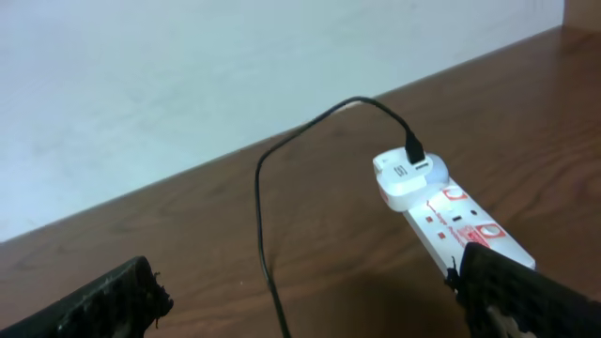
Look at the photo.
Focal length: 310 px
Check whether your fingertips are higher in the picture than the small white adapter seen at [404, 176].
no
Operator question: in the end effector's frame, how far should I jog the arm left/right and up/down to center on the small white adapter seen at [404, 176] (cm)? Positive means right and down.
(10.7, 6.6)
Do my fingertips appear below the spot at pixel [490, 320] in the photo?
no
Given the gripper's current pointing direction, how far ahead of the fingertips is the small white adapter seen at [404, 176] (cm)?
20.7
